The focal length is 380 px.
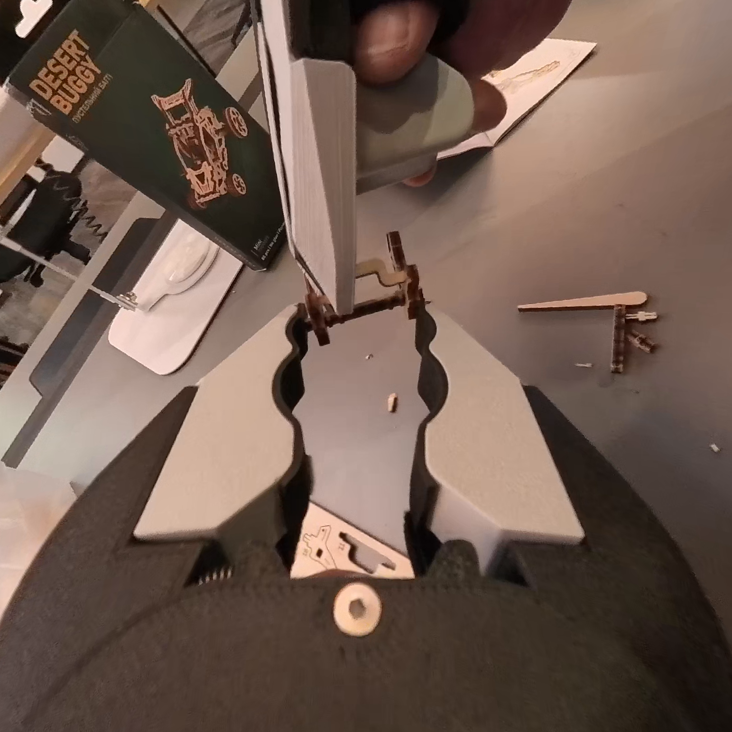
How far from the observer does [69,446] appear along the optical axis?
36.6cm

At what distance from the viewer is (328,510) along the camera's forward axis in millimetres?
210

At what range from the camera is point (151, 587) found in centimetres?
5.6

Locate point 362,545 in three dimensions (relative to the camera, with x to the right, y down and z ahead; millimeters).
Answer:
(-2, 87, 193)

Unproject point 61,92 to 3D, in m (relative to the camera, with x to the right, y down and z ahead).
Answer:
(-0.179, -0.162, 0.213)

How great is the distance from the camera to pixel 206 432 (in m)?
0.08

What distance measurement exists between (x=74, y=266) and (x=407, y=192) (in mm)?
3126

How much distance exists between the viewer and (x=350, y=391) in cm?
23.3

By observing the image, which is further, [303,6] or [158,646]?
[303,6]

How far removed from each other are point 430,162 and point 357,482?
6.17 inches

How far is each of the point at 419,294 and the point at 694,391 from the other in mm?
119

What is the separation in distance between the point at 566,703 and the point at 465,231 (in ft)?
0.76

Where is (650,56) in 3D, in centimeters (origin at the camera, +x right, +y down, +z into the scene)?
(16.7, -18.3, 21.7)

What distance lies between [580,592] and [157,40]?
1.133 feet

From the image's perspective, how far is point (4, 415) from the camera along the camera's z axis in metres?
0.47

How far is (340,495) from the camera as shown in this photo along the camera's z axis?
0.689 feet

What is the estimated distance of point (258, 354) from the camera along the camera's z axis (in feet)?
0.34

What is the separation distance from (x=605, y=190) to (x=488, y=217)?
0.199 feet

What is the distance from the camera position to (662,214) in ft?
0.60
